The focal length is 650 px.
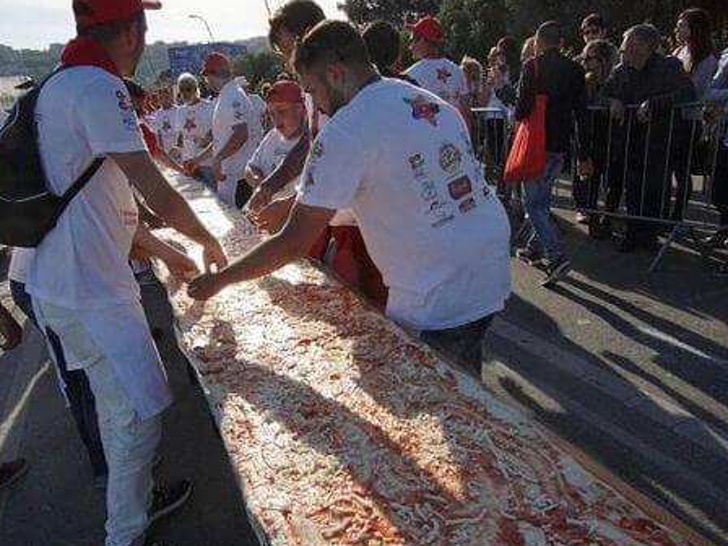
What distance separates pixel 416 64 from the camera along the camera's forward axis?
23.1 ft

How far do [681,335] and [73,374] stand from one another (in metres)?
3.93

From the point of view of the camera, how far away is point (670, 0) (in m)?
38.6

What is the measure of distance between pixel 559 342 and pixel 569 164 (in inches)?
183

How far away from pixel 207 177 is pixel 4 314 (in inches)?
212

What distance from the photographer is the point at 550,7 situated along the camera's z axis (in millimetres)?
44395

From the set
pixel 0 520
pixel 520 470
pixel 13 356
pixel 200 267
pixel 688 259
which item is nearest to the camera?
pixel 520 470

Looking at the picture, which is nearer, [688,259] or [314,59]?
[314,59]

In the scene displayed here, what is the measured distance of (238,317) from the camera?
2986 mm

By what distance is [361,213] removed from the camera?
2.39 metres

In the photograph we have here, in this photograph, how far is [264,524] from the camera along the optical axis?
1.57 metres

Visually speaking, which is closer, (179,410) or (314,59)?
(314,59)

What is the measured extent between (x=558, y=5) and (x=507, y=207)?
4082 cm

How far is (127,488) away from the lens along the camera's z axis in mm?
2248

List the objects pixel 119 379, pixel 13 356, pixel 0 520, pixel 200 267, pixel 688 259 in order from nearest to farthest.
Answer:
1. pixel 119 379
2. pixel 0 520
3. pixel 200 267
4. pixel 13 356
5. pixel 688 259

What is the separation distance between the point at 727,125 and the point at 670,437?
151 inches

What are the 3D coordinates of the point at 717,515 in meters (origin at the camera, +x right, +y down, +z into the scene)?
(1.49, 1.03, 2.88)

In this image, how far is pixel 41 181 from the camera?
6.56 feet

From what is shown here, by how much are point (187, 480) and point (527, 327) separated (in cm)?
284

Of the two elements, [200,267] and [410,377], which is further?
[200,267]

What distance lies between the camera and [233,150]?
6.15m

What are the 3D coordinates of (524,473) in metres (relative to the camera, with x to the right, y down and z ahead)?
(0.40, 0.51, 1.68)

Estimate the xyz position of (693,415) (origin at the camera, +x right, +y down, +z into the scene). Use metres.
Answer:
(1.76, 0.77, 3.67)
